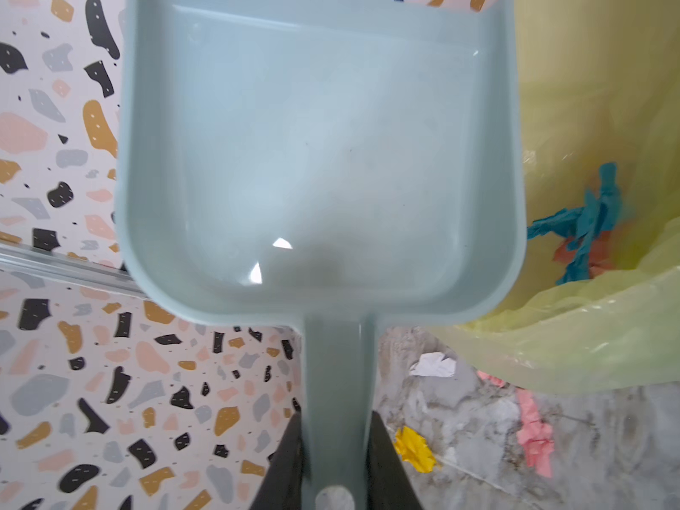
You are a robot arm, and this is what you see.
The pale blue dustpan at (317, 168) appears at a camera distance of 10.8 cm.
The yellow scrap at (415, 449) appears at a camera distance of 41.7 cm.
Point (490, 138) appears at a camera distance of 10.9 cm.
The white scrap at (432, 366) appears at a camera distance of 44.6 cm.
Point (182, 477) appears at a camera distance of 44.6 cm.
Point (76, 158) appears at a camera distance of 43.0 cm.
